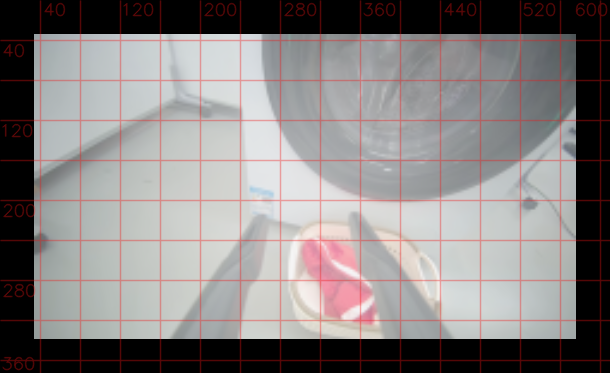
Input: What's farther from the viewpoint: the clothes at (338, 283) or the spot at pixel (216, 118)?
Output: The spot at pixel (216, 118)
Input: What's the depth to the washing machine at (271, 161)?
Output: 0.418 metres
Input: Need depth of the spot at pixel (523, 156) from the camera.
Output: 0.295 metres
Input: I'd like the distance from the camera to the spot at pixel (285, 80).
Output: 0.302 metres
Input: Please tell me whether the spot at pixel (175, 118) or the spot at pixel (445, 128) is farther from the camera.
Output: The spot at pixel (175, 118)
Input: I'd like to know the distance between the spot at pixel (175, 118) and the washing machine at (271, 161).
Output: 0.713 metres
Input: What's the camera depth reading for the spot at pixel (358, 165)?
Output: 0.383 metres
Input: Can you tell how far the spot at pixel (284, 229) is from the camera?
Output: 0.538 metres
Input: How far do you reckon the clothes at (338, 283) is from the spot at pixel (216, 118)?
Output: 0.868 metres
